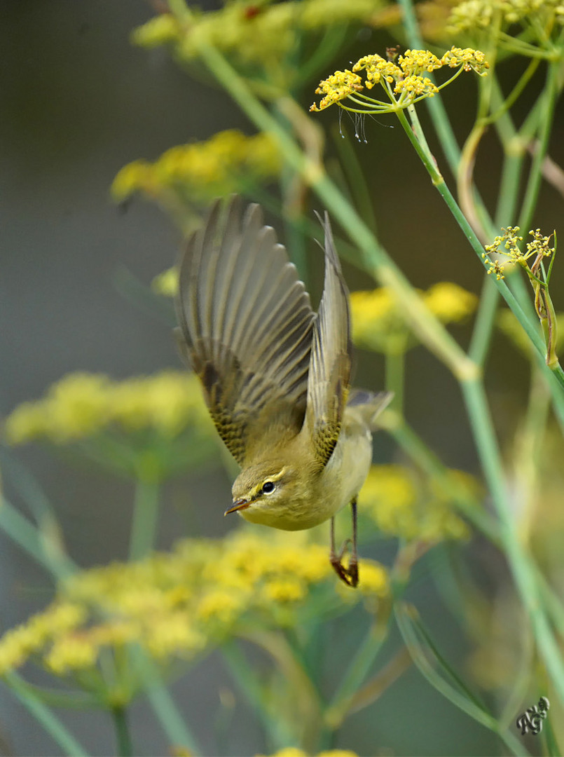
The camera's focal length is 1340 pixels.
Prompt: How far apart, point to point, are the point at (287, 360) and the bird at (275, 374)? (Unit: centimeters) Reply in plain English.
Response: Estimated: 0.6 cm.

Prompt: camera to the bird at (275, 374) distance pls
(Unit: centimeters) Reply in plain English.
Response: The camera is 34.5 cm from the bird at (275, 374).

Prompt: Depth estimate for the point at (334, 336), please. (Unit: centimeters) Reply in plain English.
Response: It's roughly 29.8 cm from the lens.

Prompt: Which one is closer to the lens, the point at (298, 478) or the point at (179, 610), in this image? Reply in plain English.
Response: Should be the point at (298, 478).

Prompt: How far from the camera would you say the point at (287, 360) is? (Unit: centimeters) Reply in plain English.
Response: I'd say 34.1 cm.

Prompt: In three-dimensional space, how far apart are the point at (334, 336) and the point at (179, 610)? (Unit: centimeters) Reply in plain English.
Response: They're about 21.7 cm apart.

